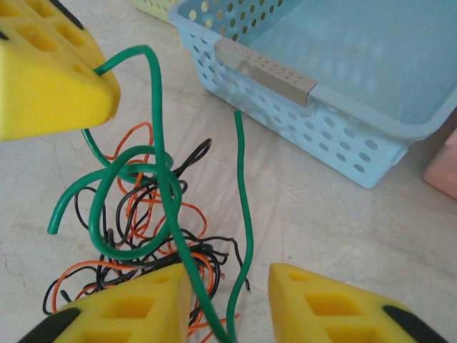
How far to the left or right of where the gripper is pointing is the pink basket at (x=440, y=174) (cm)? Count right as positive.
+14.6

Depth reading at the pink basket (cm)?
19.1

